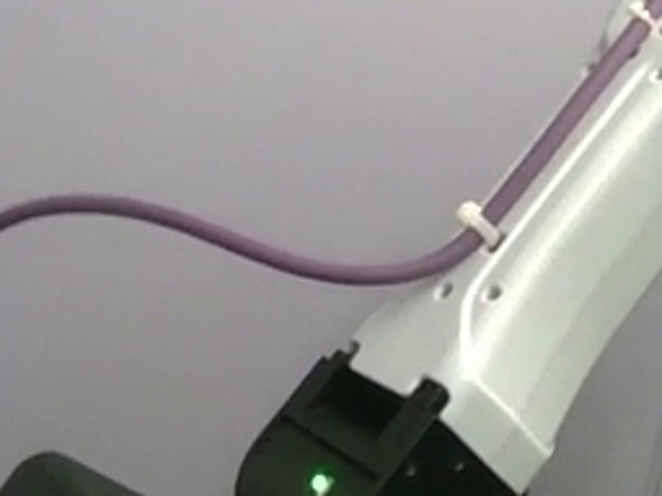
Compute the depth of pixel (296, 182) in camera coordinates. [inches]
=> ~30.5 in.
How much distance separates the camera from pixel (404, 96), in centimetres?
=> ~75.5 cm.
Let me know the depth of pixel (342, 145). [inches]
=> ~30.2 in.
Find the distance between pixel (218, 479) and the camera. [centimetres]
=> ~82.1 cm.
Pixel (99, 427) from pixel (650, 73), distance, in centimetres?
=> ~56.9 cm.
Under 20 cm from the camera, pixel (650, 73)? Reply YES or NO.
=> NO.
